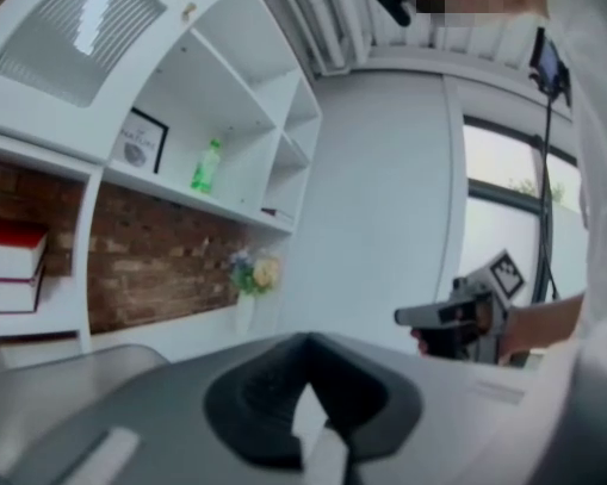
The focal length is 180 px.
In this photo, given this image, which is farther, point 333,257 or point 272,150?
point 333,257

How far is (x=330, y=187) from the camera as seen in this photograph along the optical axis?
110.8 centimetres

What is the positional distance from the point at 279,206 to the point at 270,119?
0.396 meters

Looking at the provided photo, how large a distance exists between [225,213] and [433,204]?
105.4 cm

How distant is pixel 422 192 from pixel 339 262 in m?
0.646

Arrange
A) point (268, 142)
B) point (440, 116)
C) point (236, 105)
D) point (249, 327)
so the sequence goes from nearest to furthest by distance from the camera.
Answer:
point (236, 105) < point (268, 142) < point (249, 327) < point (440, 116)

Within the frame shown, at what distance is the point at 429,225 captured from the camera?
34.60 inches

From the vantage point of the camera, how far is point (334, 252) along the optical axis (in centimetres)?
105.4

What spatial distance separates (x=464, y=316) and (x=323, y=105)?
1.574 meters

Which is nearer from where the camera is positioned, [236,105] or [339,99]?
[236,105]

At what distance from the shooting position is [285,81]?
572mm

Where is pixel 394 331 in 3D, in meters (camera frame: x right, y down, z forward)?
(0.508, 0.503, 0.880)

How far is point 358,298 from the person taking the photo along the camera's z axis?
3.196ft

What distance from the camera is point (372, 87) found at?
42.83 inches

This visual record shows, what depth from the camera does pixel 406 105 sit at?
0.984 meters

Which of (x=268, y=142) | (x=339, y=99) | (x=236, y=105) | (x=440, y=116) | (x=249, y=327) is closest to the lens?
(x=236, y=105)

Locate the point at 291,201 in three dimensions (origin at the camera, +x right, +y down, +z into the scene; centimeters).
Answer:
(-5.5, -18.8, 81.5)

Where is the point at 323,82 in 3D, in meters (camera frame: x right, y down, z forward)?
(0.171, -1.388, 1.250)

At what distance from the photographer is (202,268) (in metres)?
0.731

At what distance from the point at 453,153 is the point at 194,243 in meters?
1.487

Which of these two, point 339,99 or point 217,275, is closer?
point 217,275

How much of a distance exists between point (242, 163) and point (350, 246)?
0.723m

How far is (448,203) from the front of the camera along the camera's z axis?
849mm
